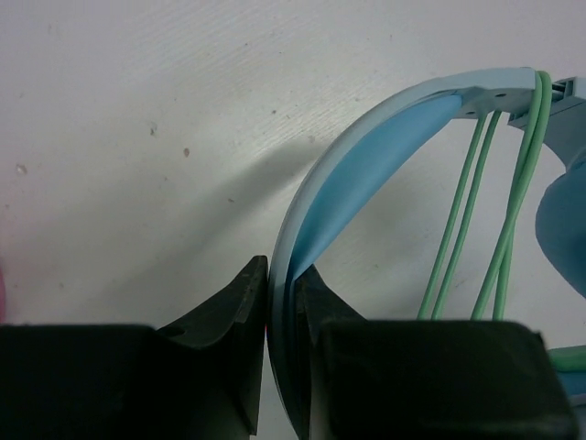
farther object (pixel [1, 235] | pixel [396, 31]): pixel [396, 31]
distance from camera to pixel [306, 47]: 0.263 m
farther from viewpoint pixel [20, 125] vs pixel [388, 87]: pixel [388, 87]
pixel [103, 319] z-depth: 0.256 m
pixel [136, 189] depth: 0.251 m
